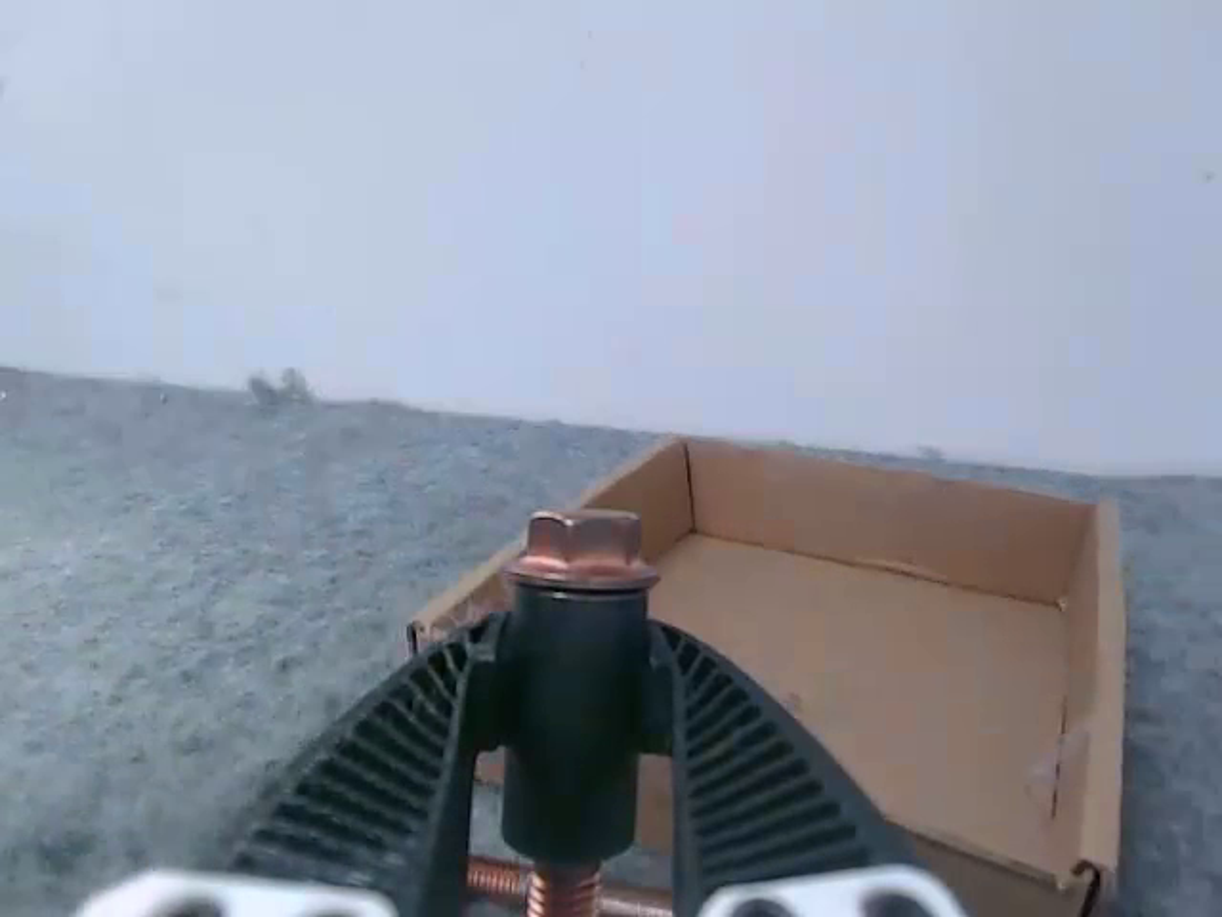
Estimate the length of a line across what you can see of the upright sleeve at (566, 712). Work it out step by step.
Physical size ≈ 2.0 cm
Edge pixels: (497, 708), (644, 717)
Size in pixels = sqrt((644 - 497)^2 + (717 - 708)^2) = 147 px
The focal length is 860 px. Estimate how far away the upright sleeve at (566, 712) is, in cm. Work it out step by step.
Distance from the camera = focal length * physical size / size in pixels = 860 * 2.0 / 147 = 11.7 cm
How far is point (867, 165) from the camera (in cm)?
41.5
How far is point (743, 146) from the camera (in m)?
0.428
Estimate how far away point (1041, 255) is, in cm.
40.7
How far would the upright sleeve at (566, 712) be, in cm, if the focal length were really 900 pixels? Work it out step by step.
Distance from the camera = focal length * physical size / size in pixels = 900 * 2.0 / 147 = 12.2 cm
